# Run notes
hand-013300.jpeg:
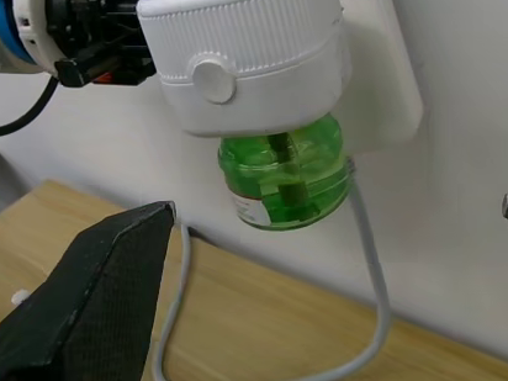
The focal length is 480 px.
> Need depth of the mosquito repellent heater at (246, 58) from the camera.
11.7 cm
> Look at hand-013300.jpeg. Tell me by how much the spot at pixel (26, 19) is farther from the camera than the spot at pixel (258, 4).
10.8 cm
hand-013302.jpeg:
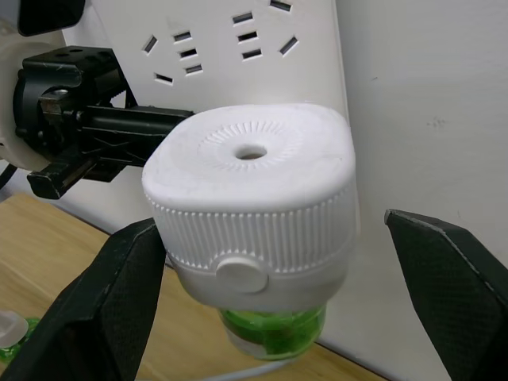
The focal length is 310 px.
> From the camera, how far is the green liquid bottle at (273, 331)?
10.1 cm
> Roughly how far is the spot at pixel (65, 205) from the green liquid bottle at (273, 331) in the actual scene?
48.2 cm
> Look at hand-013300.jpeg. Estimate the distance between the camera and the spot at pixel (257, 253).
43.0 cm
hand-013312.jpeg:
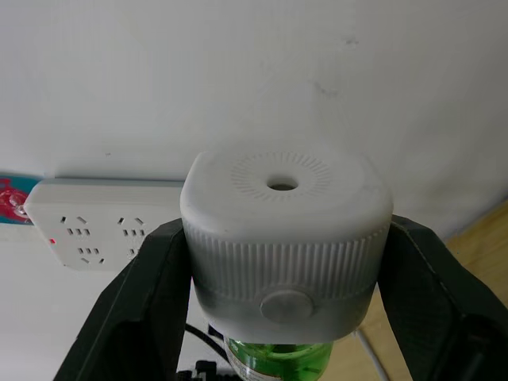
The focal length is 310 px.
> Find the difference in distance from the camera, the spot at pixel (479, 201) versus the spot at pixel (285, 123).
5.4 cm
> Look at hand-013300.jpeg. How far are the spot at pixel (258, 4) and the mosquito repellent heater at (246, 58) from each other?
1.3 cm
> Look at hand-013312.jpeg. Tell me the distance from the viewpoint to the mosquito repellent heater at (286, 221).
6.9 cm
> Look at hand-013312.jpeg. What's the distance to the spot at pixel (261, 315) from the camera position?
8.0 cm
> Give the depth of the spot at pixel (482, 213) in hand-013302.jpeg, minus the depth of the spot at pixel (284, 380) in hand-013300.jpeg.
-16.3 cm
